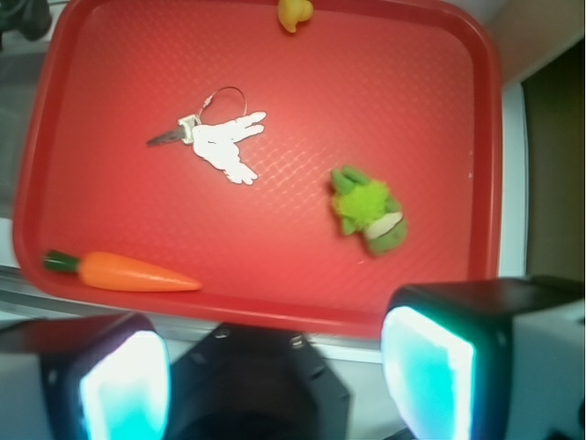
<question>Checking: how far is the point at <122, 93> from my camera right now? Tell me briefly.</question>
<answer>Around 10 inches.</answer>
<question>How far from the camera would you say the point at <365, 309> is? Tell me briefly.</question>
<answer>It's 10 inches away.</answer>
<question>What distance separates the point at <48, 51> from the camera? Tell me briefly.</question>
<answer>Depth: 10 inches.</answer>
<question>Is the point at <578, 174> further back in the scene than the point at <34, 247>? (yes/no)</question>
<answer>No</answer>
<question>So how far away from us is the point at <338, 93> in this picture? Tell me briefly.</question>
<answer>Its depth is about 10 inches.</answer>
<question>Determine whether the point at <58, 57> is positioned at a distance of less than 5 inches from the camera. (yes/no)</question>
<answer>No</answer>
<question>Estimate, in the real 3D scene, the distance from the point at <338, 93> to the point at <34, 247>. Tell me briefly.</question>
<answer>12 inches</answer>
